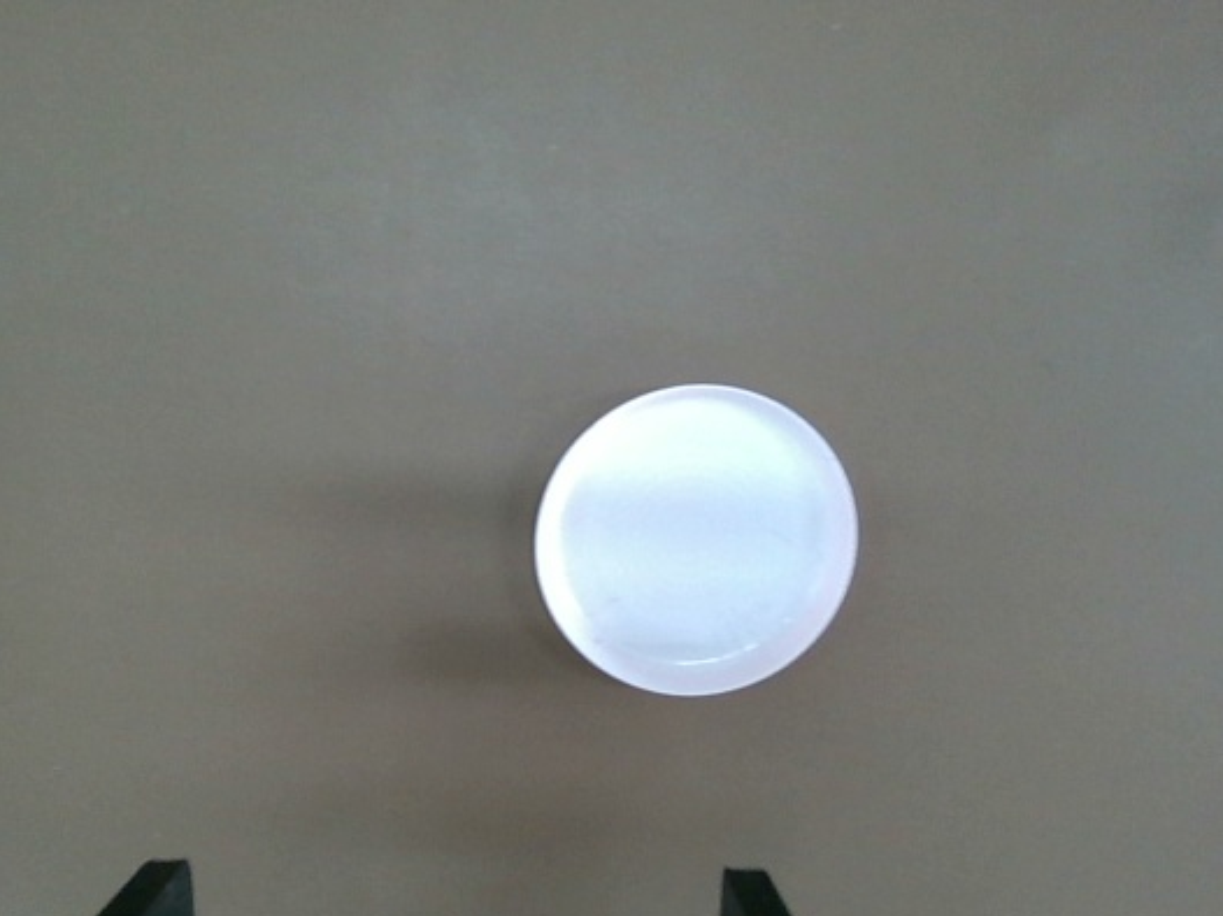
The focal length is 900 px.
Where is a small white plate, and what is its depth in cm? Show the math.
Location: (696, 533)
Opposite edges: (535, 540), (856, 540)
Apparent size = 856 − 535 = 321 px
Real size ≈ 18.6 cm
Depth = focal length × real size / apparent size = 900 × 18.6 / 321 = 52.1 cm
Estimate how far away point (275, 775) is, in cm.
58.2
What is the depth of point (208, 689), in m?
0.568
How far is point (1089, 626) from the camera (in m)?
0.549
